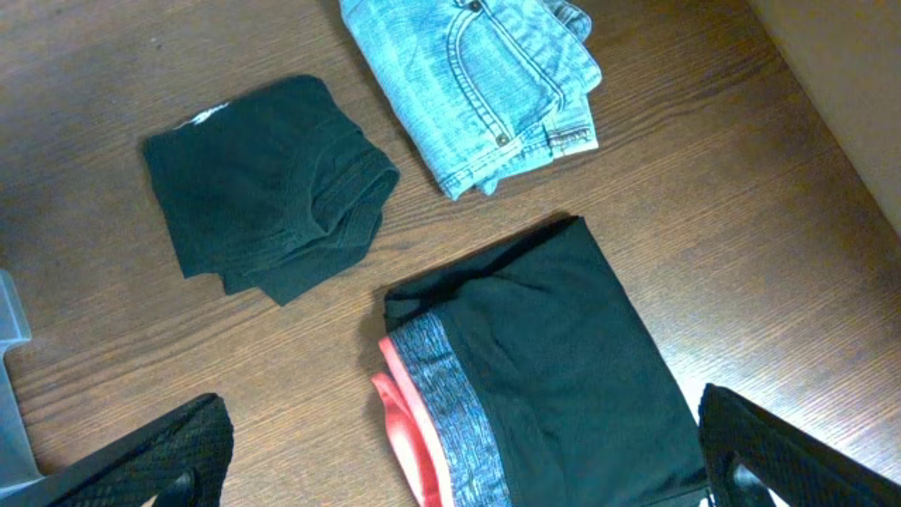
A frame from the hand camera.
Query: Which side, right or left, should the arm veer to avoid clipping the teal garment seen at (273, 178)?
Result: right
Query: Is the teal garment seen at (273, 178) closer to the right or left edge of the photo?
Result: left
